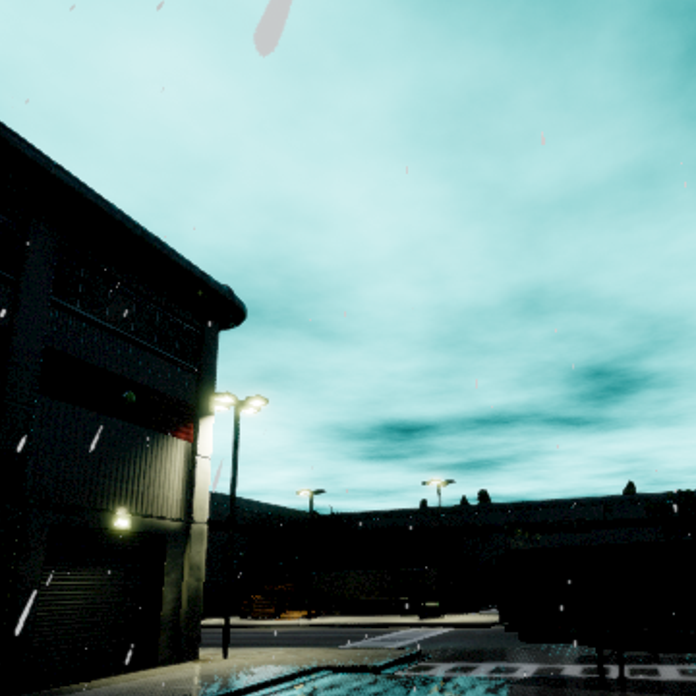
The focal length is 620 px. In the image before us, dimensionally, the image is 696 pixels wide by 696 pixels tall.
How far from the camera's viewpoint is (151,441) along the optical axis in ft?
72.9

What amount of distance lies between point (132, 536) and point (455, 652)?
1321 cm

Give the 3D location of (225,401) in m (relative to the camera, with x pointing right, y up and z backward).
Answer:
(-4.76, -2.31, -25.31)

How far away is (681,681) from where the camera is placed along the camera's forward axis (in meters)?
14.9

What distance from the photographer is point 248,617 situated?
52.9 m

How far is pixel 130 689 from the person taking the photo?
16.1 meters

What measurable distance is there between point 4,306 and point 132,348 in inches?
185

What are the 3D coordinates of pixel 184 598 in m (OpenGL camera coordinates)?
(-5.77, -9.11, -22.06)

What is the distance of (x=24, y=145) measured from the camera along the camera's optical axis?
58.9 feet

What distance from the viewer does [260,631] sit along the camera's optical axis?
39.6 meters

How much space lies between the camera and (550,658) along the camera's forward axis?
20640 mm

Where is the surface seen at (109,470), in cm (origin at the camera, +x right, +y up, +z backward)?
(-744, -405, -2023)

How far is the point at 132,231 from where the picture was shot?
2129cm

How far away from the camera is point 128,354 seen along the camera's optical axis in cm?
2200
